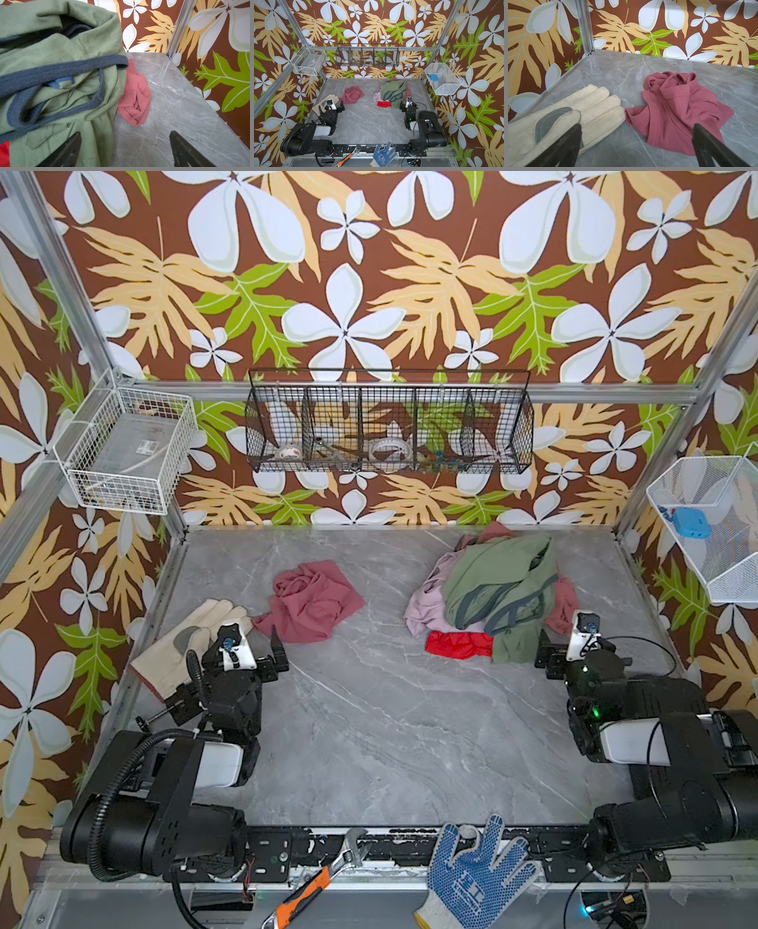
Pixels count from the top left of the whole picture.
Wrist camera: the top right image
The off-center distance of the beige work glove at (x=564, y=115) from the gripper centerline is 142 mm to the left.
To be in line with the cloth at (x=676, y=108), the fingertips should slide 72 mm to the right.
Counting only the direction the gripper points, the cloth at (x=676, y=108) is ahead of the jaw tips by 84 mm.
